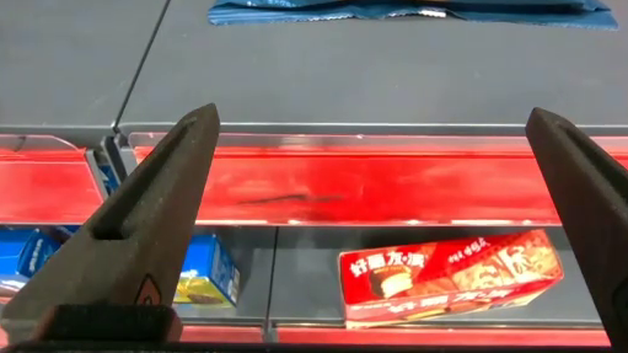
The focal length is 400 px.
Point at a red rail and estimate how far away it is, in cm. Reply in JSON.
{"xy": [361, 187], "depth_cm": 17.7}
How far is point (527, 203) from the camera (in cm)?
18.2
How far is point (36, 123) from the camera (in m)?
0.174
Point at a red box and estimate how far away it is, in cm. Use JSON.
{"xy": [447, 272], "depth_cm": 42.7}
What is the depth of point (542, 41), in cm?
20.1
